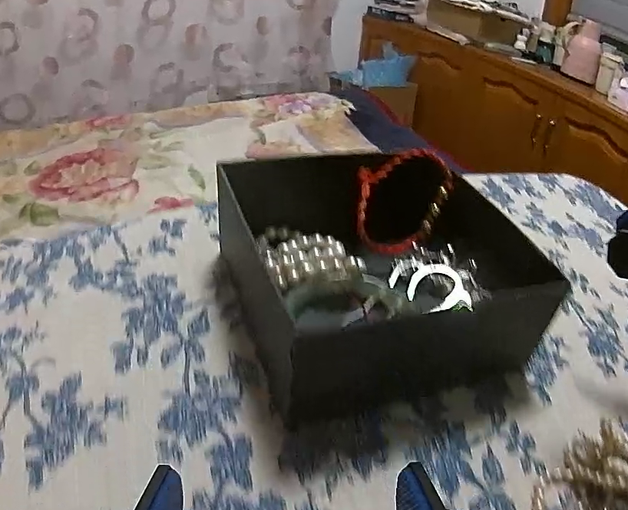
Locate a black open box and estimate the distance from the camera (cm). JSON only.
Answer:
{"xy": [415, 347], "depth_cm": 16.9}

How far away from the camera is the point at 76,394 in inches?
7.06

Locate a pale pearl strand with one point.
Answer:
(599, 471)

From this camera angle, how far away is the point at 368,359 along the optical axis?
16.3cm

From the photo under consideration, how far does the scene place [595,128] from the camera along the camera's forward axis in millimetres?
1225

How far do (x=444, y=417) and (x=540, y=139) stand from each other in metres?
1.495

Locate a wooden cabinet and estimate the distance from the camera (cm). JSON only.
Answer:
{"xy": [561, 110], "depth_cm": 132.6}

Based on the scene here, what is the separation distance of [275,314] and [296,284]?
2.94 inches

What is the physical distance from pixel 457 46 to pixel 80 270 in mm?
1782

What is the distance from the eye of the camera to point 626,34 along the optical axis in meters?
1.411

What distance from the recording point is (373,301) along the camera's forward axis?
9.40 inches

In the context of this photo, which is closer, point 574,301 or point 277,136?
point 574,301

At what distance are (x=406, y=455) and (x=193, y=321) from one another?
0.117 meters

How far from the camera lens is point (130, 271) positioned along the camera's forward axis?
249 millimetres

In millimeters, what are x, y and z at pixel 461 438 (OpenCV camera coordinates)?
(63, 75, 181)

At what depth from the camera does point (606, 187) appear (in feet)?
4.014

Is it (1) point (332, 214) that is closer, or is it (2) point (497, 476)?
(2) point (497, 476)

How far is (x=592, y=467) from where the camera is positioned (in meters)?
0.171

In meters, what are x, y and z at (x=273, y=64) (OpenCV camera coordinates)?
(-0.173, -0.894, 2.059)

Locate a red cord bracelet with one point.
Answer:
(369, 202)

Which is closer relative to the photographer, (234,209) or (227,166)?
(234,209)

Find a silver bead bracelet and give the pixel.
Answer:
(308, 259)
